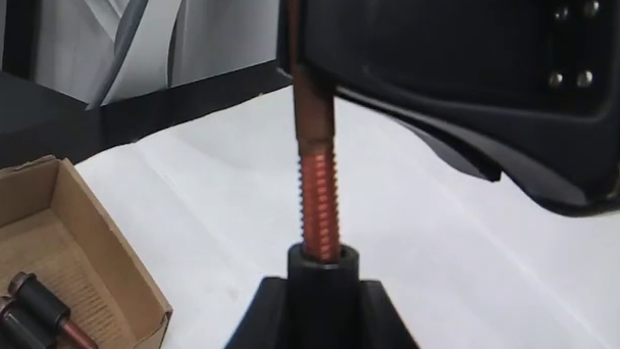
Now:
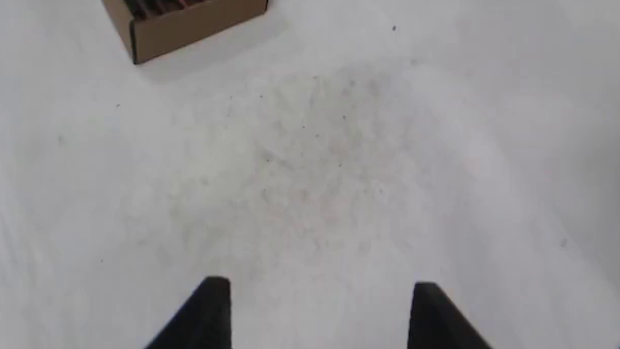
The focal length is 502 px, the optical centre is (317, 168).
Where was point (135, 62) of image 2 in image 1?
out of view
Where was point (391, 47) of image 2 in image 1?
hidden
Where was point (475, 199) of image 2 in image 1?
out of view
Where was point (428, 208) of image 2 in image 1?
out of view
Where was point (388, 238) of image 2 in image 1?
out of view
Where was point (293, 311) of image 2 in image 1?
out of view
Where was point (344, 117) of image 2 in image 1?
out of view
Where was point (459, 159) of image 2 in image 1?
out of view
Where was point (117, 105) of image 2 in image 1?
out of view
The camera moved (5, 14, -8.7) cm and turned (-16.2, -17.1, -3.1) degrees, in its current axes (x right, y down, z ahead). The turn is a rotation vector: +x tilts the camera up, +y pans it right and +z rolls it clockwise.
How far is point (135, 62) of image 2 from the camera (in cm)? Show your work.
Same point in image 1: out of view, so can't triangulate
Depth ≈ 42.8 cm
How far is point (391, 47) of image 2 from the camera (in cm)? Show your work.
Same point in image 1: hidden, so can't triangulate
Depth ≈ 50.6 cm
